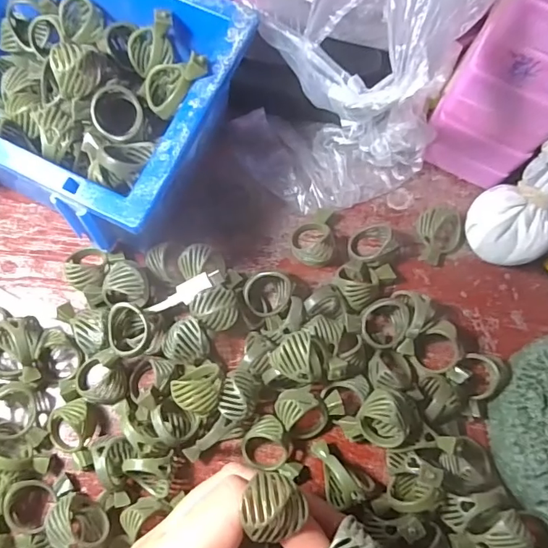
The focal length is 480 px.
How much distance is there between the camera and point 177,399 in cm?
22.7

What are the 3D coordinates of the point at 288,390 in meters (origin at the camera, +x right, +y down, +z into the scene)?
(0.006, 0.064, 0.255)

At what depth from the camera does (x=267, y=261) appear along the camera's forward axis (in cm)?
28.3

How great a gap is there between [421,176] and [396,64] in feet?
0.407

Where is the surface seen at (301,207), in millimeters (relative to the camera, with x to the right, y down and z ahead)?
(13, -38, 292)

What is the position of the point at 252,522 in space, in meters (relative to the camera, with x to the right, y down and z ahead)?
(-0.008, 0.086, 0.158)

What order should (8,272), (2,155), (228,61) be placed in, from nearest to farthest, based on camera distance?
(2,155)
(228,61)
(8,272)

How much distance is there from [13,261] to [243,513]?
0.199m

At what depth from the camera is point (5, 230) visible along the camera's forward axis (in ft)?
0.884

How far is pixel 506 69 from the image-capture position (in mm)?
241

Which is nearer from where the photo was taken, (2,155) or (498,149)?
(2,155)

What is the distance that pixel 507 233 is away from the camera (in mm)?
273

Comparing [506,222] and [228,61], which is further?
[506,222]

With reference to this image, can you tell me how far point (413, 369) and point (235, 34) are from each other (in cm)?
19.4

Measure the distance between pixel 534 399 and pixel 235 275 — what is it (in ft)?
0.537

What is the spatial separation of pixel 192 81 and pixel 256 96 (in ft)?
0.288

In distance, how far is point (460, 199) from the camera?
30.9 cm

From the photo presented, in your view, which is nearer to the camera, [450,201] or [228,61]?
[228,61]

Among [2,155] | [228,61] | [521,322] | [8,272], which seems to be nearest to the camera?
[2,155]

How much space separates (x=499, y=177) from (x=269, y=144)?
13.4 cm

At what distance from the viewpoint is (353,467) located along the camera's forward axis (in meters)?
0.253

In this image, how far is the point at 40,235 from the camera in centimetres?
27.1

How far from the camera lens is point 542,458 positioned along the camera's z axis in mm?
246
